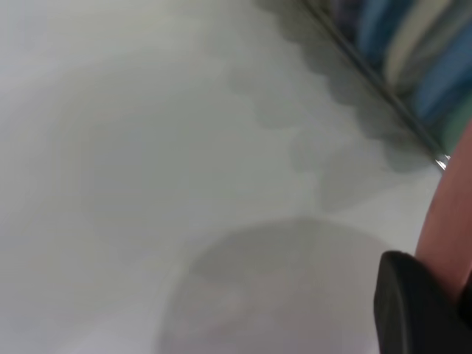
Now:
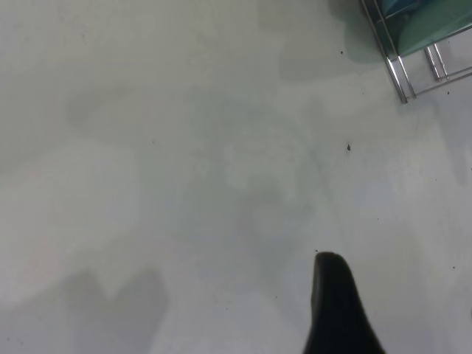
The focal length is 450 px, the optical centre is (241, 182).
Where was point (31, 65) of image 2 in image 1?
[80, 262]
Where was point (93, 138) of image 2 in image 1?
[143, 317]
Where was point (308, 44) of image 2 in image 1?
[345, 167]
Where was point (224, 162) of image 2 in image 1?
[279, 309]
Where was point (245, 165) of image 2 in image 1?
[303, 307]
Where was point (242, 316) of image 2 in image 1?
out of view
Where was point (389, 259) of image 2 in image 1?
out of view
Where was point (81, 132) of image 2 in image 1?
[131, 314]
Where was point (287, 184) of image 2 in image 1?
[355, 316]
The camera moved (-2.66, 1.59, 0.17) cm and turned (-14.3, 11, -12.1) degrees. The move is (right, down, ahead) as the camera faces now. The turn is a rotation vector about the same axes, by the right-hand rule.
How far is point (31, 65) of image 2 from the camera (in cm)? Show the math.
Same point in image 1: (80, 262)
Lens distortion: small
Without the rotation = (80, 262) rotated by (14.3, -11, 12.1) degrees = (-28, 103)
Parallax in x = -28 - 31 = -59 px
Pixels from centre = -28 - 241 = -269 px
Depth = (focal length * move right - pixels from centre * move ahead) / parallax = (450 * (-2.66) - (-269) * 0.17) / (-59) = (-1197 - (-45.73)) / (-59) = -1151.27 / (-59) = 19.5 cm
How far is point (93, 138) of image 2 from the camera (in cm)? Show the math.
Same point in image 1: (143, 317)
Lens distortion: small
Without the rotation = (143, 317) rotated by (14.3, -11, 12.1) degrees = (38, 173)
Parallax in x = 38 - 93 = -55 px
Pixels from centre = 38 - 241 = -203 px
Depth = (focal length * move right - pixels from centre * move ahead) / parallax = (450 * (-2.66) - (-203) * 0.17) / (-55) = (-1197 - (-34.51)) / (-55) = -1162.49 / (-55) = 21.1 cm
